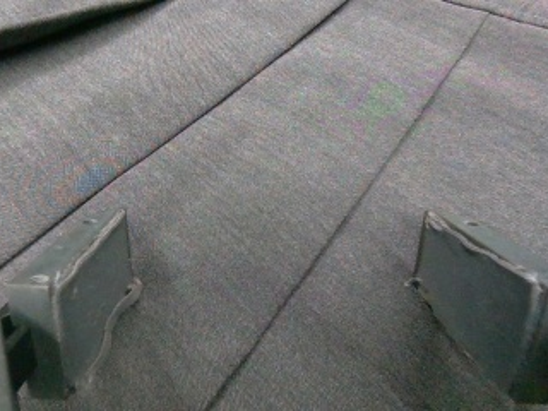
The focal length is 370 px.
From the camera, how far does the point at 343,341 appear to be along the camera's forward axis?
96 mm

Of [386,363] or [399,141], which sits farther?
[399,141]

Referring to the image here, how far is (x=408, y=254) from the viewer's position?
110 millimetres

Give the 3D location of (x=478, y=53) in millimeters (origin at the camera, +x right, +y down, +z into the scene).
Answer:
(83, -62, 159)

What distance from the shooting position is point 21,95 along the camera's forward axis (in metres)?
0.130

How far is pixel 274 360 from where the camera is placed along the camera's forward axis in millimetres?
92

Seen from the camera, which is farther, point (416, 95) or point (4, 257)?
point (416, 95)

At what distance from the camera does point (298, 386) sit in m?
0.090

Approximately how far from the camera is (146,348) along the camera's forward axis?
8.7cm

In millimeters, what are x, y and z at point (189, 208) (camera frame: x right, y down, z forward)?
(-26, 1, 112)

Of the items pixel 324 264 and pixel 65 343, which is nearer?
pixel 65 343

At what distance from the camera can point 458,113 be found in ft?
0.462

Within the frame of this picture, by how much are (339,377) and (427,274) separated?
1.27 inches

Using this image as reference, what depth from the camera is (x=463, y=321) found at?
7.6 cm

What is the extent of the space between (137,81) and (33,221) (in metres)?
0.066

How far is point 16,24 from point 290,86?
11.3 cm

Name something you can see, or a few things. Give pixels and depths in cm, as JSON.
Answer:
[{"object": "skirt", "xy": [262, 154], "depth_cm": 12.4}]
